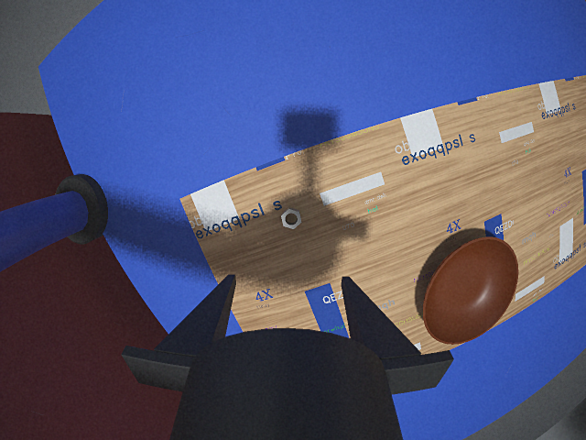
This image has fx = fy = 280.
Query: I want to know the distance between the gripper fingertips and the bowl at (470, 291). (in meters) Answer in JSON.
Result: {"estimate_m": 0.293}
Query: To get my fingers lined up with the spot at (98, 181), which way and how far do I move sideways in meters? Answer in JSON. Count right as positive.
Result: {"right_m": -0.242}
Query: In this image, how far are the gripper's fingertips from the nut in meters? Answer in JSON.
Result: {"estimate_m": 0.138}
Query: Depth reading at the spot at (296, 27) in meters? Answer in JSON.
Result: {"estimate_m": 0.249}
Query: Find the depth of the spot at (98, 181). (in meters) Answer in JSON.
Result: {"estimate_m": 0.290}
Query: How far to go forward till I'm level with the spot at (488, 104) in meters? Answer in JSON.
Result: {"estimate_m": 0.168}
Query: Lining up with the spot at (488, 104) — what's the left/right and up/down move for the gripper in meters? Answer in JSON. Use signs: + is right and up.
Result: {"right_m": 0.241, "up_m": 0.113}
Query: How should I move — left/right, up/down — so the gripper aims at the spot at (296, 27) in meters? Answer in JSON. Count right and up as positive.
Result: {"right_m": 0.007, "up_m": 0.177}
